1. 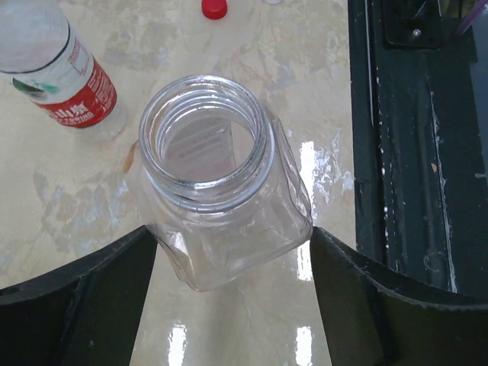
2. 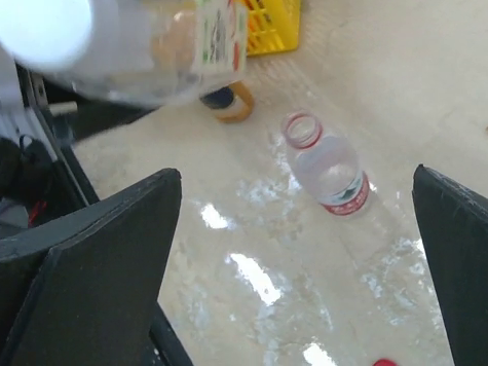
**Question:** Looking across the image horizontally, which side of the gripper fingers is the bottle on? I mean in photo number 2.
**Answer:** Right.

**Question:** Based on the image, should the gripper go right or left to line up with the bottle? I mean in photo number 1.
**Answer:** Left.

